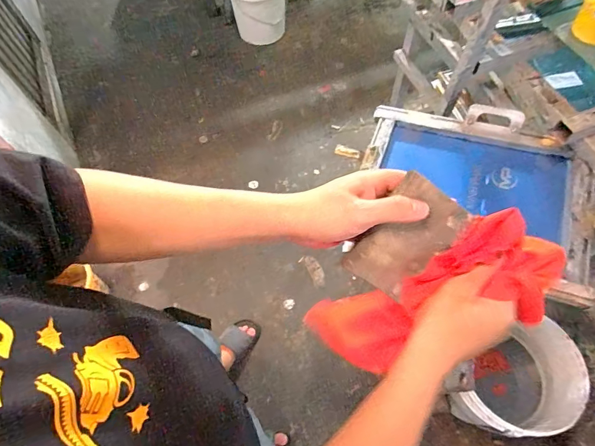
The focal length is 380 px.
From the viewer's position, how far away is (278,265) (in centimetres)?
160.8

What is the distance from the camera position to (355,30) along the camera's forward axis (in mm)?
2593

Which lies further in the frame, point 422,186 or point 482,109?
point 482,109

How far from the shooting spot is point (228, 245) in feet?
1.280

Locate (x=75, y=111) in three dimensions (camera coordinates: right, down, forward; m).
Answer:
(-1.223, -0.615, 2.108)

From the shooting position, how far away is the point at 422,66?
2.175 meters

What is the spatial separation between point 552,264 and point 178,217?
1.179 feet

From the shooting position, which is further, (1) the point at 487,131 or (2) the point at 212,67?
(2) the point at 212,67

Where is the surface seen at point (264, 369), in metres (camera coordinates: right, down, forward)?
(-0.122, 0.538, 1.406)

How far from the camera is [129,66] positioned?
2.395m

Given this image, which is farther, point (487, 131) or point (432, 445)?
point (432, 445)

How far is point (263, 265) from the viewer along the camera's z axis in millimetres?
1620

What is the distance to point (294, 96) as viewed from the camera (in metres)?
2.201

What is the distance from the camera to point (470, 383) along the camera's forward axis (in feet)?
3.095

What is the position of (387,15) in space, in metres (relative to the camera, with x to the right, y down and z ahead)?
(0.589, -1.364, 2.505)

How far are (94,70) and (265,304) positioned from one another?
181.7cm

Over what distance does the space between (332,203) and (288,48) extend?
2.291 m

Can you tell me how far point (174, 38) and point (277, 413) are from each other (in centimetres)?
233.7

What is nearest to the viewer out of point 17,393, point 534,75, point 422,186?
point 17,393

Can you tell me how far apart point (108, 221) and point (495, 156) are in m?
0.850

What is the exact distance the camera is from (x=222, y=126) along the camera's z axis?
2084 mm

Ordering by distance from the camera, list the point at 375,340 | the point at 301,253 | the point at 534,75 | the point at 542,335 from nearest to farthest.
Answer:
1. the point at 375,340
2. the point at 534,75
3. the point at 542,335
4. the point at 301,253

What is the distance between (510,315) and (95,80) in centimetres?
253.3
